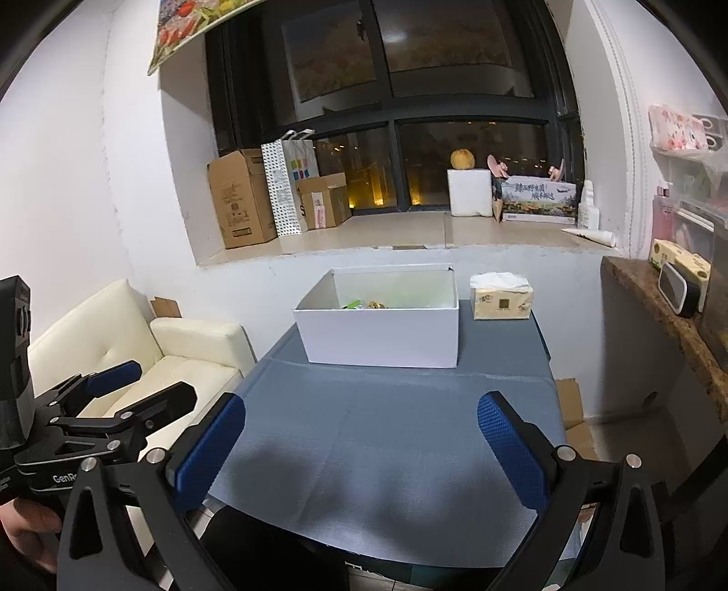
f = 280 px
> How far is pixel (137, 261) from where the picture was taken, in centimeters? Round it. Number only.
108
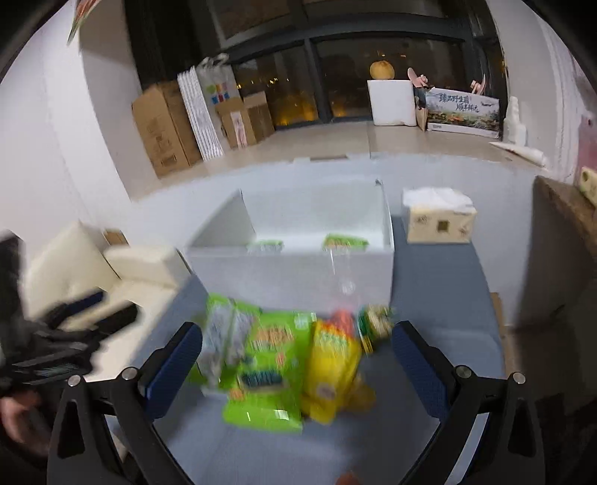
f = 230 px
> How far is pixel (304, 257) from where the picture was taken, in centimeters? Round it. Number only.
25
